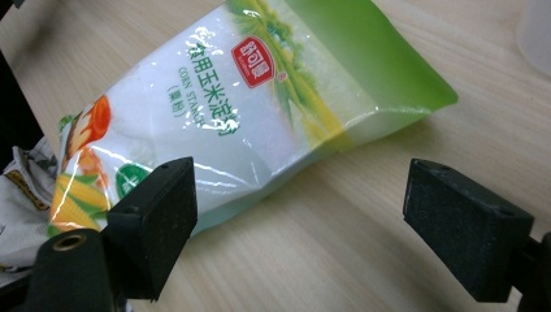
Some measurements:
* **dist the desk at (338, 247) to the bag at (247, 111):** 8.0 centimetres
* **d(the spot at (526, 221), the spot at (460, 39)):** 11.0 centimetres
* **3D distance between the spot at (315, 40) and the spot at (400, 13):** 5.7 centimetres
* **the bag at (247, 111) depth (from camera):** 14.2 centimetres
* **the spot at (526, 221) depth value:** 6.1 centimetres
